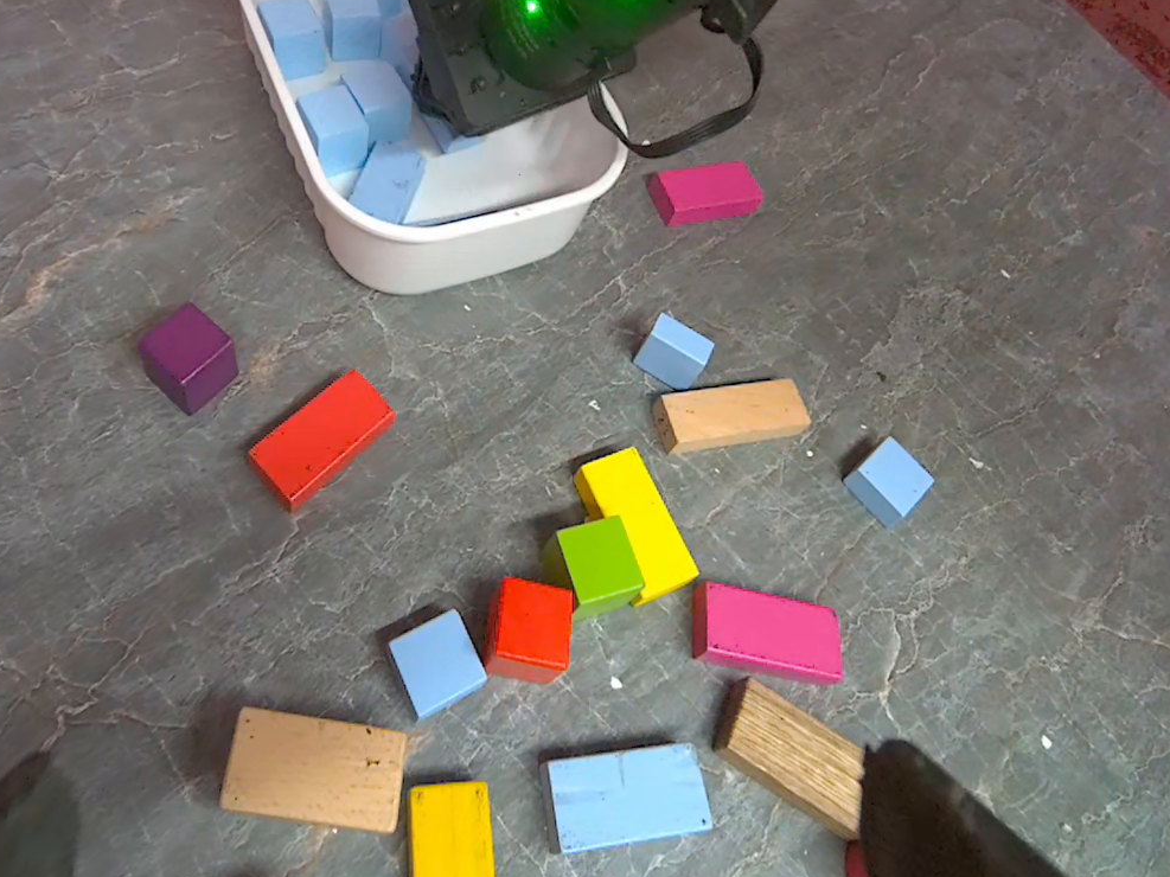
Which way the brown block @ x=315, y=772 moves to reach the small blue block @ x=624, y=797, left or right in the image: right.
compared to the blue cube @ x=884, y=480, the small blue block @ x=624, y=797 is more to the left in this shot.
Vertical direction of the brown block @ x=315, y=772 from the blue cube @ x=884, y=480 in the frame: down
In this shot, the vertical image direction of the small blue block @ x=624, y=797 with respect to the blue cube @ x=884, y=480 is down.
